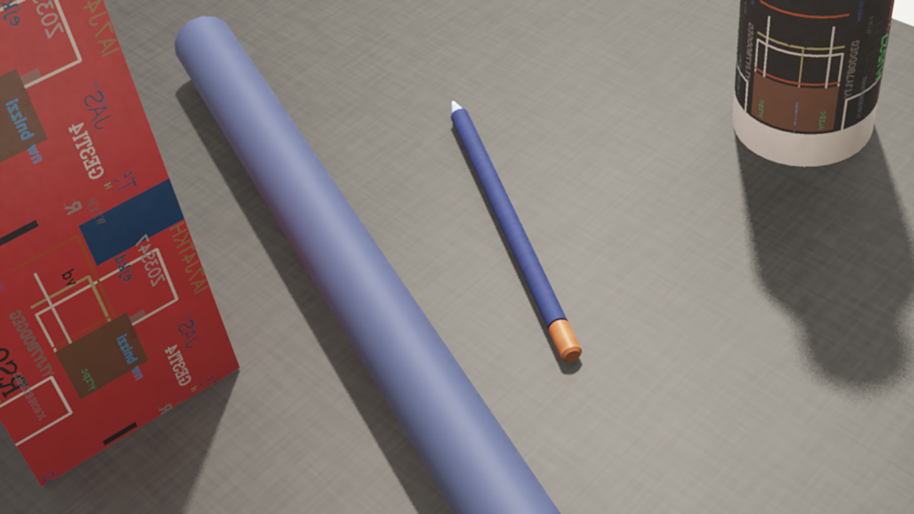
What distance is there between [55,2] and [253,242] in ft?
0.532

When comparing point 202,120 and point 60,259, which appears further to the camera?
point 202,120

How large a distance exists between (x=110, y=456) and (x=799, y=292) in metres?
0.225

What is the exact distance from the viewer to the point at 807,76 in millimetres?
414

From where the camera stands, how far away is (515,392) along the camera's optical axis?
0.387m

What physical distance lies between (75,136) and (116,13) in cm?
26.0

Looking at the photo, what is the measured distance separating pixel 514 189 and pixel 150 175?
0.152m

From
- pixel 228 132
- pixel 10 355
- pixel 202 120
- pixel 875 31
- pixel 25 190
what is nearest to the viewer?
pixel 25 190

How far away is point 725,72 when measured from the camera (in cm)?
48.4

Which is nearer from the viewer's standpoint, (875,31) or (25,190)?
(25,190)

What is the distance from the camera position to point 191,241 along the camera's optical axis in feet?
1.190

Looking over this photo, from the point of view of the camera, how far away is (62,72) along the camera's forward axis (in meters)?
0.307

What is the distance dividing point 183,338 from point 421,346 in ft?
0.245

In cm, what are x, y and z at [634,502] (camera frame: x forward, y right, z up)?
(35.5, 5.1, -7.0)

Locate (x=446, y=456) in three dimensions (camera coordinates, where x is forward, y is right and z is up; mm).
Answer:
(345, -3, -55)

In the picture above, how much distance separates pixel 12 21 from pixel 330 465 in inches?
6.27

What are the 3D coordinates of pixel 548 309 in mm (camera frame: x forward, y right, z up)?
(400, 30, -17)

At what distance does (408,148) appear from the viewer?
0.473 m

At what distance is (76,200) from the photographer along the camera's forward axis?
33.0 centimetres

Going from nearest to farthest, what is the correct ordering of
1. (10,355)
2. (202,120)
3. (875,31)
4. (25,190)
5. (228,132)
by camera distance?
(25,190) → (10,355) → (875,31) → (228,132) → (202,120)

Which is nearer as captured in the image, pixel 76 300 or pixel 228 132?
pixel 76 300

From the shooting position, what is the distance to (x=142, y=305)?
36.5 centimetres

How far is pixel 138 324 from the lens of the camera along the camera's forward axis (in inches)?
14.48
